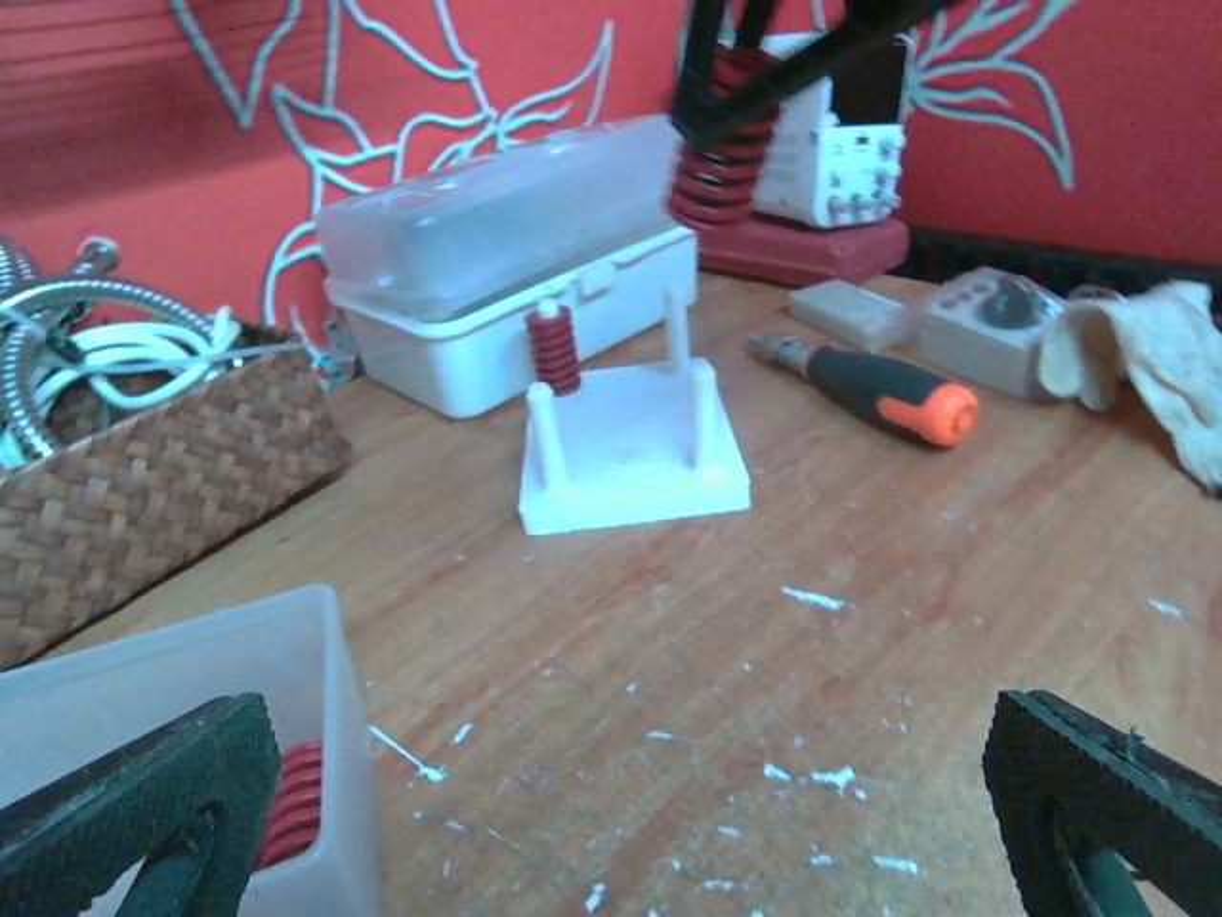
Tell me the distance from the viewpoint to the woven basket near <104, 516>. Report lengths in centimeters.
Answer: 34.8
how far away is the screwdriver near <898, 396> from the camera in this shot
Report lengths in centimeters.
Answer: 41.1
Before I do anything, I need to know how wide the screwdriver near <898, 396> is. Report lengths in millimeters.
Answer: 36
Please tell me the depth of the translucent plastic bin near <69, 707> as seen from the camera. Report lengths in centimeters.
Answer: 24.8
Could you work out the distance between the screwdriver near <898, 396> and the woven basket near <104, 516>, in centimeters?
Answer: 40.8
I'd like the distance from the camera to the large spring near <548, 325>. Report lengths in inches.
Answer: 18.2
